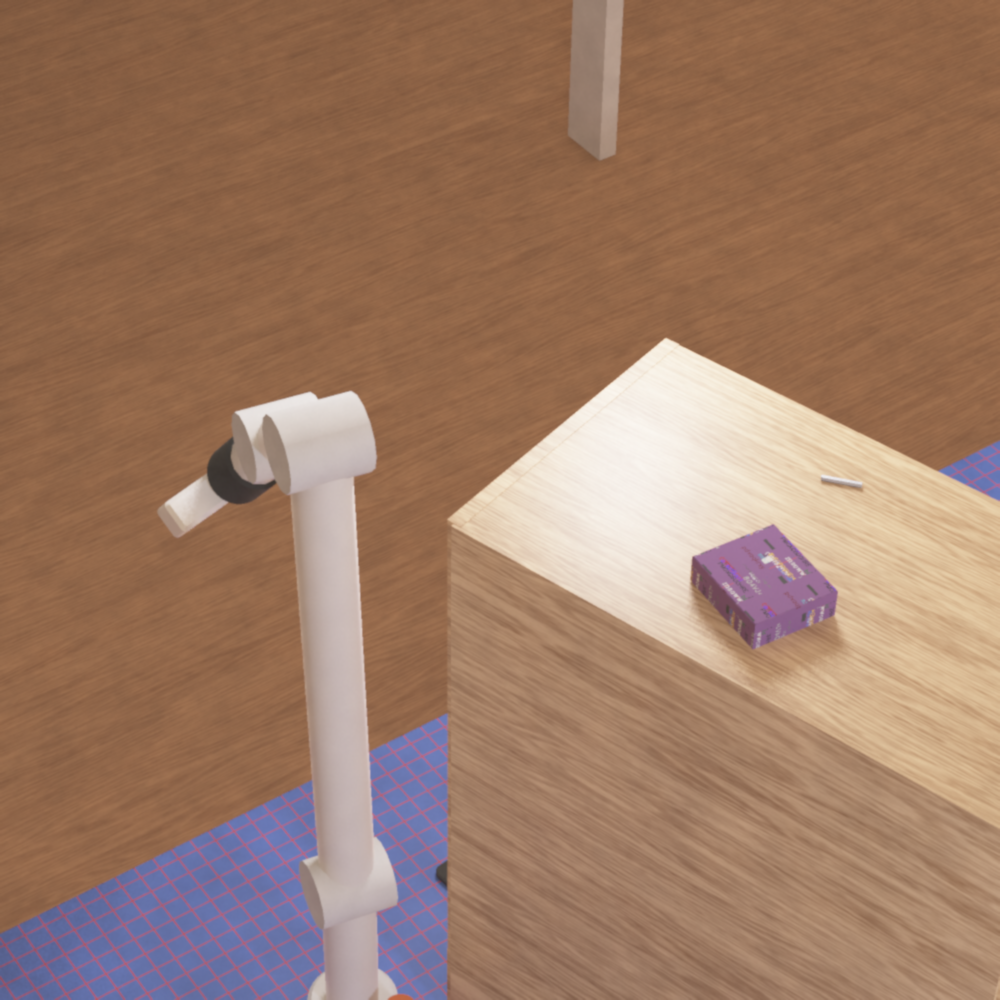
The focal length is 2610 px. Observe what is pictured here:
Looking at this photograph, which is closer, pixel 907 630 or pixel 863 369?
pixel 907 630

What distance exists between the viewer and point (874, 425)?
4.187 metres

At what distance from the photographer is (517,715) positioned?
212.2 cm

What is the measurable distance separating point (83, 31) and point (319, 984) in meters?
2.982

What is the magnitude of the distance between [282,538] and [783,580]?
2.083 m

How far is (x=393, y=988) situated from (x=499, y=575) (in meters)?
0.583

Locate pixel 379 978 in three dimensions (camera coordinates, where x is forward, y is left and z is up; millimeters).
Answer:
(2454, 113, -451)

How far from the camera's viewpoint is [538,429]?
416.9 centimetres

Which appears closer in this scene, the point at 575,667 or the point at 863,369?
the point at 575,667

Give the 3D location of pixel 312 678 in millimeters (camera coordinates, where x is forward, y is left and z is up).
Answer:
(2145, 154, -147)

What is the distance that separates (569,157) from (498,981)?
259.3 cm

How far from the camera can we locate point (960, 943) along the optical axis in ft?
6.275

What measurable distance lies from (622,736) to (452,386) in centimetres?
223.9

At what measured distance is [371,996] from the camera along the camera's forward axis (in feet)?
7.911

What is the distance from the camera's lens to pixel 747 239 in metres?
4.555

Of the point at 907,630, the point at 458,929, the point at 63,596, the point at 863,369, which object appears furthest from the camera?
the point at 863,369

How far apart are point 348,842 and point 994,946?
61.5 centimetres

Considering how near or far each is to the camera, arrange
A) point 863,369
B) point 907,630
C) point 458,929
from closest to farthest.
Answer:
point 907,630 < point 458,929 < point 863,369

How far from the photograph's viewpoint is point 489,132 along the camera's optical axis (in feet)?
15.713

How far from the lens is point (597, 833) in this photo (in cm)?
213.9

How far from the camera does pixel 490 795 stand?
221.2 cm

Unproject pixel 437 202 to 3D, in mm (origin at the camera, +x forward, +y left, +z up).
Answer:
(4624, 111, 528)

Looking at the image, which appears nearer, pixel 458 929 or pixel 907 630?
pixel 907 630
